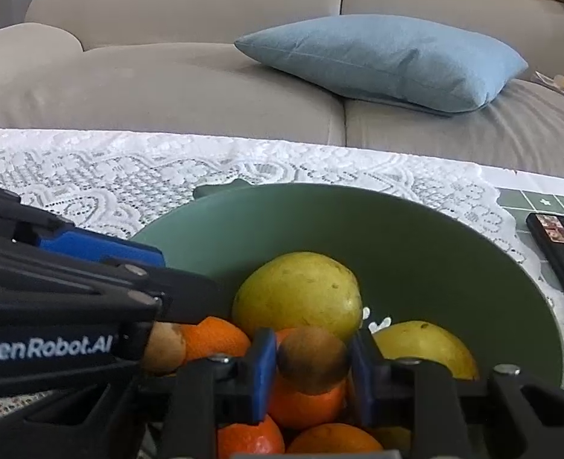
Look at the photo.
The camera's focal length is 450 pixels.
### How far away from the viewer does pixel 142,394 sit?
3.4 inches.

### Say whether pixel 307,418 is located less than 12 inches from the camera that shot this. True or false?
True.

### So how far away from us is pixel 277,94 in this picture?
27.5 inches.

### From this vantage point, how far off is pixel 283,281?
8.9 inches.

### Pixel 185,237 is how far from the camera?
9.2 inches.

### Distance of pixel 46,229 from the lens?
5.7 inches.

